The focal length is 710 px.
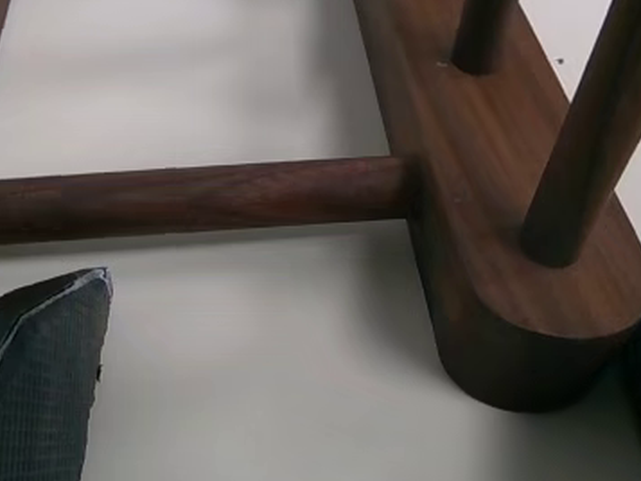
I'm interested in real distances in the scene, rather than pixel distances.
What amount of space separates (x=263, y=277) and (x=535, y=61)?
0.054 meters

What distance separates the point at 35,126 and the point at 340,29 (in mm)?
64

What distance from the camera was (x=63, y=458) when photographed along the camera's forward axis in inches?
3.17

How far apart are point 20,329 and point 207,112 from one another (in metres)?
0.067

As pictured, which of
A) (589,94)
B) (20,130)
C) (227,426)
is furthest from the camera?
(20,130)

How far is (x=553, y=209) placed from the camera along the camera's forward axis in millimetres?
82

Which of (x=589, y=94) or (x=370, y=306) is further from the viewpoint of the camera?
(x=370, y=306)

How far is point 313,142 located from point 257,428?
54 mm

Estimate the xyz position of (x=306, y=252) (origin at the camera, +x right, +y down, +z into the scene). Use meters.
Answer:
(-0.002, 0.002, 0.111)

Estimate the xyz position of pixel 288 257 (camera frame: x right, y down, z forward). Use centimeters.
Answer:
(-0.5, 0.3, 11.0)

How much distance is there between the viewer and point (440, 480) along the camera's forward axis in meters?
0.090

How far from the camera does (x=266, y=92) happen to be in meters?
0.134

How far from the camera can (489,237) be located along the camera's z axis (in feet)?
0.290

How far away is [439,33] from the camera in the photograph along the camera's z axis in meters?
0.117

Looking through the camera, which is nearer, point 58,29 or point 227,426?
point 227,426

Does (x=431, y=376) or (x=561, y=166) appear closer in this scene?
(x=561, y=166)

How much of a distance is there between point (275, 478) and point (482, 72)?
67 millimetres

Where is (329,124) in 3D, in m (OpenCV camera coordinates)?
(0.002, -0.021, 0.130)

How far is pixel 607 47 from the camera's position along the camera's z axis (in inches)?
2.67

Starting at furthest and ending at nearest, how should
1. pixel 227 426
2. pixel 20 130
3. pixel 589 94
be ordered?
pixel 20 130
pixel 227 426
pixel 589 94

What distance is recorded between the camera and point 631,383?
95mm

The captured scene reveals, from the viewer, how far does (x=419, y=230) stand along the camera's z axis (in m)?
0.106

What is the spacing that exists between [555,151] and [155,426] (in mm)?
60
